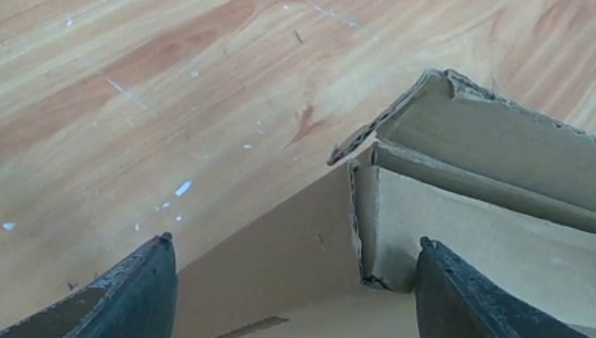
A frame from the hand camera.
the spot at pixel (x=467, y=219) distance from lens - 6.5 inches
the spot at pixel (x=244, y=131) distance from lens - 11.6 inches
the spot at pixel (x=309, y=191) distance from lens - 6.6 inches
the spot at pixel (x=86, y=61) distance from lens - 10.5 inches
